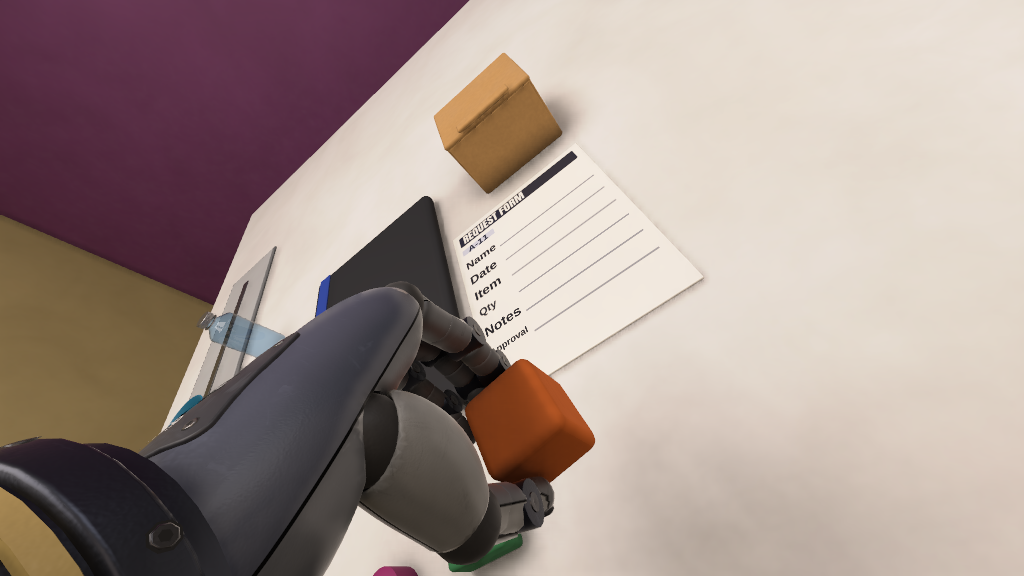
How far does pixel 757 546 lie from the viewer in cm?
21.7

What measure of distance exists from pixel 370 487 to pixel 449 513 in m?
0.021

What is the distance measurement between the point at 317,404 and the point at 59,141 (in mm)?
2815

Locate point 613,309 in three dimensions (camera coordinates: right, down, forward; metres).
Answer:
(0.092, 0.019, 0.346)

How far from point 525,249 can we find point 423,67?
982 mm

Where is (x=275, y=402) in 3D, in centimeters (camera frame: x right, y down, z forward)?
(-4.7, 2.3, 7.7)

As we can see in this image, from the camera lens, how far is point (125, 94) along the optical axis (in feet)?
5.768

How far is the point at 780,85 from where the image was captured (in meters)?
0.369

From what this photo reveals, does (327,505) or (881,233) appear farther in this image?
(881,233)

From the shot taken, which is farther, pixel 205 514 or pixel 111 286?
pixel 111 286

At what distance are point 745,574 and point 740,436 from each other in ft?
0.244

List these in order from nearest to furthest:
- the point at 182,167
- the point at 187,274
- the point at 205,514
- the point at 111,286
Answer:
the point at 205,514 → the point at 182,167 → the point at 111,286 → the point at 187,274

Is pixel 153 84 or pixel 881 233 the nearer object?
pixel 881 233

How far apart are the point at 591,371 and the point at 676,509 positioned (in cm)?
11.6

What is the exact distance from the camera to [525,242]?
0.465 meters

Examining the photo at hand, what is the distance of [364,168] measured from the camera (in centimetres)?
99.1

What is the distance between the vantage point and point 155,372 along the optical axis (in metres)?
2.093

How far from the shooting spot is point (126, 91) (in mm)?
1752

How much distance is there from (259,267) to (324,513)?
3.904ft

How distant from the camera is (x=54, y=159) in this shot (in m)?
1.850

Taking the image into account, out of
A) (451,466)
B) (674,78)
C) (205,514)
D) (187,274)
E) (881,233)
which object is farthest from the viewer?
(187,274)

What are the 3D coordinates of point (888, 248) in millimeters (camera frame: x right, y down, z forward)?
(249, -26, 253)

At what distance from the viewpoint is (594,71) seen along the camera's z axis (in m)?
0.579
